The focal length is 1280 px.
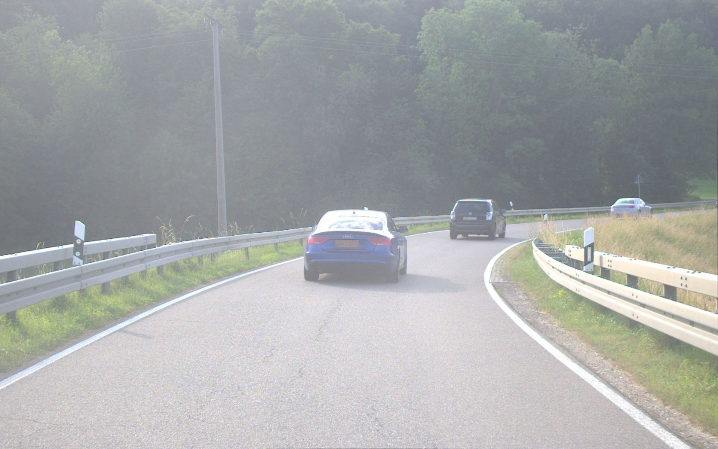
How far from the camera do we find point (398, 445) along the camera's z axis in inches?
342

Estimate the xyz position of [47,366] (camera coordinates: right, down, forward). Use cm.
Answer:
(-301, 142, 1245)

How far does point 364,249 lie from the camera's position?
76.2ft

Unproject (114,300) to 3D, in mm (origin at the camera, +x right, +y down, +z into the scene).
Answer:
(-3501, 1157, 18534)

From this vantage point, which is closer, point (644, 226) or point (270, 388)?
point (270, 388)

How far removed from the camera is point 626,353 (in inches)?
535

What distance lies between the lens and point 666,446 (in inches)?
344

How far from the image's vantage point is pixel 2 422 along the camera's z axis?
31.2 ft

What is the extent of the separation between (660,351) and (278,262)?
18.5 meters

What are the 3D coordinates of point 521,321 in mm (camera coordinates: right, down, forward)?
(2277, 1399, 17680)

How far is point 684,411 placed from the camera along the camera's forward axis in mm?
9871

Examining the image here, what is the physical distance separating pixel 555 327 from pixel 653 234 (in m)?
41.0

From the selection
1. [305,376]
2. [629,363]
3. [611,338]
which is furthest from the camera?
[611,338]

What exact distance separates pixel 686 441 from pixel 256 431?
3.06 meters

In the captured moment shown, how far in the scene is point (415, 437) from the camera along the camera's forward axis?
9050 millimetres

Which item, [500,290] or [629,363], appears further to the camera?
[500,290]

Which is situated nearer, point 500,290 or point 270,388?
point 270,388

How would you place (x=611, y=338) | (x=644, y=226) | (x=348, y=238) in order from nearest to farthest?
(x=611, y=338) → (x=348, y=238) → (x=644, y=226)

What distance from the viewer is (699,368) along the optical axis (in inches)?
463

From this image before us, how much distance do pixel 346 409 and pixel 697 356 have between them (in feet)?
9.55

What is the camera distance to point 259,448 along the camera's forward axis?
8631 mm

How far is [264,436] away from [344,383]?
8.51 ft

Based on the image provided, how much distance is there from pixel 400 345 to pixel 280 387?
350 cm
